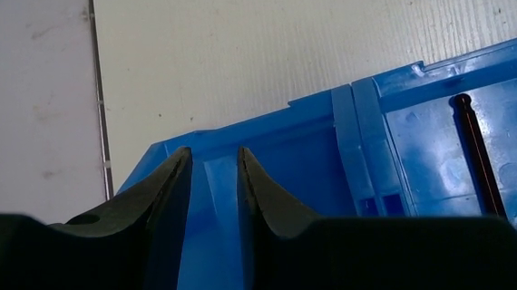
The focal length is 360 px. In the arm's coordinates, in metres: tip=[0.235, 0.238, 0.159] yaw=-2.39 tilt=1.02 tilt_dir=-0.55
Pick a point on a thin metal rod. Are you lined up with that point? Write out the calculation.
Thin metal rod: at (465, 116)
Spot straight below the gripper: (293, 150)
Error right in the picture ≈ 0.117 m
Error up in the picture ≈ 0.024 m
Picture right, in the arm's axes = (cos(yaw), sin(yaw)) = (cos(-2.39), sin(-2.39)) = (-0.731, -0.683)
Picture up, in the arm's axes = (-sin(yaw), cos(yaw)) = (0.683, -0.731)
Move = error right * picture right + error up * picture up = 0.117 * (-0.731, -0.683) + 0.024 * (0.683, -0.731) = (-0.069, -0.097) m
New position = tip + move = (0.235, 0.238) + (-0.069, -0.097) = (0.166, 0.141) m
Distance to move = sqrt((-0.069)^2 + (-0.097)^2) = 0.119 m
Lined up (within 0.02 m)? 0.119 >= 0.02, so no
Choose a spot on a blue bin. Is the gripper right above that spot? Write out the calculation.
Blue bin: at (368, 147)
Spot straight below the gripper: (293, 150)
Error right in the picture ≈ 0.059 m
Error up in the picture ≈ 0.004 m
Picture right, in the arm's axes = (cos(yaw), sin(yaw)) = (cos(-2.39), sin(-2.39)) = (-0.731, -0.683)
Picture up, in the arm's axes = (-sin(yaw), cos(yaw)) = (0.683, -0.731)
Move = error right * picture right + error up * picture up = 0.059 * (-0.731, -0.683) + 0.004 * (0.683, -0.731) = (-0.040, -0.043) m
New position = tip + move = (0.235, 0.238) + (-0.040, -0.043) = (0.195, 0.195) m
Distance to move = sqrt((-0.040)^2 + (-0.043)^2) = 0.059 m
Lined up (within 0.02 m)? 0.059 >= 0.02, so no
